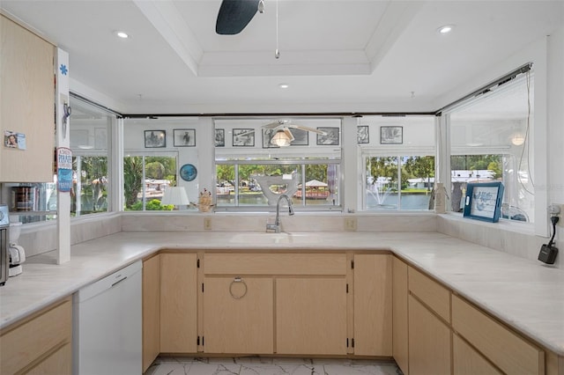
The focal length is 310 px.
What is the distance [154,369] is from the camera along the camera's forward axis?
2150mm

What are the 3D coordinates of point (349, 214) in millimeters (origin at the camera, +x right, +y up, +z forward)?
(612, -244, 2795)

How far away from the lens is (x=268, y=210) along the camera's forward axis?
299cm

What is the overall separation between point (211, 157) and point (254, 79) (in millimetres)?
978

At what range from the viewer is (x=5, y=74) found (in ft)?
4.45

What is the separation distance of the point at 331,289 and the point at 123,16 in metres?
2.01

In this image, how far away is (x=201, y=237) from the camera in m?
2.50

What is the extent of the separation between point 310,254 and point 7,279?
1633mm

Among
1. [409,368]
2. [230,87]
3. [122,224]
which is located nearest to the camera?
[409,368]

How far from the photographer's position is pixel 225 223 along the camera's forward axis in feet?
9.21

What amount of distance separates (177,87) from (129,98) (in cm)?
61

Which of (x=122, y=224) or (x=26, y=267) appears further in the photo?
(x=122, y=224)

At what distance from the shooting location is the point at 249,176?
3096 mm

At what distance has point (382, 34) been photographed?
1.82 meters

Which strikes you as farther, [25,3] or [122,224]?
[122,224]

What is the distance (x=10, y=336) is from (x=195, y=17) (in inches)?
66.1

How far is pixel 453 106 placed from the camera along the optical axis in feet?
8.34

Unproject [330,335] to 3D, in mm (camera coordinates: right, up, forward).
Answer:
(345, -1048, 2174)

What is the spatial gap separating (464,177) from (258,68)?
190 cm

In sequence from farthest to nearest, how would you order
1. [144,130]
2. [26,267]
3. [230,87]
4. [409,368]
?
[144,130] > [230,87] > [409,368] > [26,267]

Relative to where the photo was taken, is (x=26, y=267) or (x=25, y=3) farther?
(x=26, y=267)

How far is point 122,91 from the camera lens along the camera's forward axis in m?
2.54

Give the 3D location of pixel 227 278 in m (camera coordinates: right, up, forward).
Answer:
(-0.39, -0.65, 2.20)
